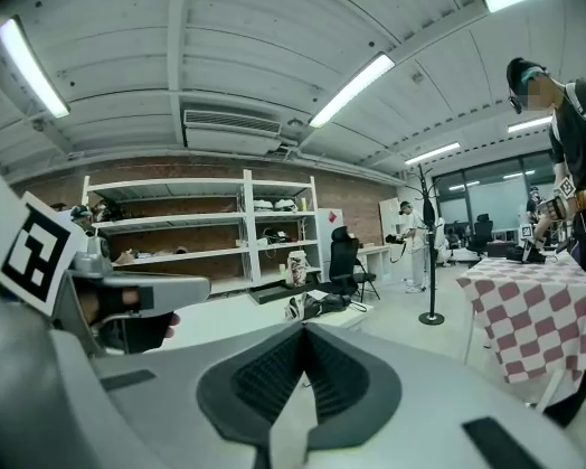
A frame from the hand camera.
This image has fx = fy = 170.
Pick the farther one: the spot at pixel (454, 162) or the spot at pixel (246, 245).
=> spot at pixel (454, 162)
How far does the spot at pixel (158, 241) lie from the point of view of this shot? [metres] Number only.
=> 2.05
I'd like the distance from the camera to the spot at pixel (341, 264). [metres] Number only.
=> 1.97
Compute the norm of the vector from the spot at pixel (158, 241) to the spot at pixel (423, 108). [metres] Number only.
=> 4.34
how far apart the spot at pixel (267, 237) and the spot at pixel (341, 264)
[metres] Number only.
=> 1.00
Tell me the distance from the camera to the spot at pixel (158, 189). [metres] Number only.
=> 1.80
